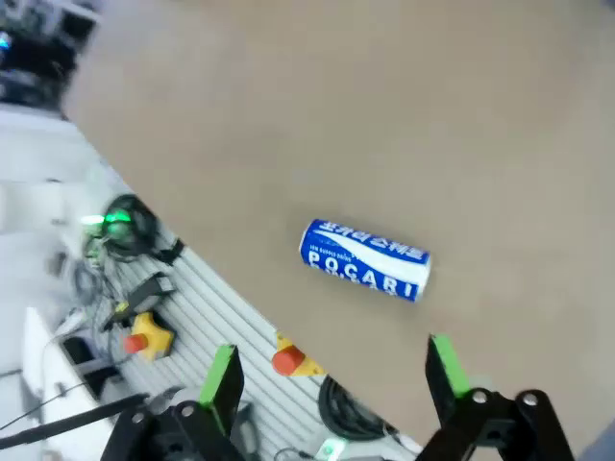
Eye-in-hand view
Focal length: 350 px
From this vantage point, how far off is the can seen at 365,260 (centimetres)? 34.1 cm
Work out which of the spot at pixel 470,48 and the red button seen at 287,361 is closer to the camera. the spot at pixel 470,48
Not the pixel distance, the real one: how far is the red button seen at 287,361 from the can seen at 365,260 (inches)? 8.5 in
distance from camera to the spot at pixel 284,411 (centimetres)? 58.3 cm
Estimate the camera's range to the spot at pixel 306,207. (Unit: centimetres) 42.1 cm
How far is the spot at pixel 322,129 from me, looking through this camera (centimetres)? 40.8 cm
